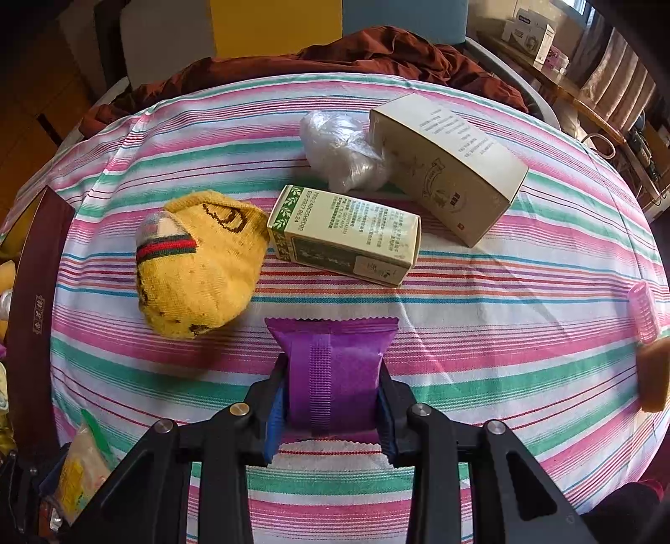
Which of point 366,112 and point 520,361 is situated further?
point 366,112

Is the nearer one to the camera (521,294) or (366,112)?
(521,294)

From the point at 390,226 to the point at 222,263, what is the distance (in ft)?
0.262

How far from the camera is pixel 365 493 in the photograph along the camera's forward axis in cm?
9.8

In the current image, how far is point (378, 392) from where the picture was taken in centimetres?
9.0

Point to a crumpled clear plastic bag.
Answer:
(344, 155)

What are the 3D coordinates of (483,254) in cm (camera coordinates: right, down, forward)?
(10.1, -2.5, 14.5)

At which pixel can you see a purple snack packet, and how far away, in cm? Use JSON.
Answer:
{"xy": [333, 373], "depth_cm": 9.2}

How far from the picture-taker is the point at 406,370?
0.121 m

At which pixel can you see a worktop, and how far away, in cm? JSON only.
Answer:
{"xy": [503, 377], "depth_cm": 11.7}

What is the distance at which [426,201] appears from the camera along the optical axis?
0.149 meters

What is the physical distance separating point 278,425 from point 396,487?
0.076 meters

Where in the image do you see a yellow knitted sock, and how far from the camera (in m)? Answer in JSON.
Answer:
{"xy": [197, 272], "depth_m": 0.095}

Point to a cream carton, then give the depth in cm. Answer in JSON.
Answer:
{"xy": [448, 168], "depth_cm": 11.6}

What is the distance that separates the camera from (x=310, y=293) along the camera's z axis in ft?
0.445

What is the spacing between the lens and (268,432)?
0.228 feet

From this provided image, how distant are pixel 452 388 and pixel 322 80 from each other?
0.313m

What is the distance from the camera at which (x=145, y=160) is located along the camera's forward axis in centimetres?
17.8

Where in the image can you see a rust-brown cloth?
[377,55]

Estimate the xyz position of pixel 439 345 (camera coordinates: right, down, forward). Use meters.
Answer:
(0.059, 0.028, 0.126)

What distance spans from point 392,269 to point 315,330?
4.7cm

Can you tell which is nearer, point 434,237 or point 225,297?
point 225,297

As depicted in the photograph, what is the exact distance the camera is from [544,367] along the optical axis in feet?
0.384
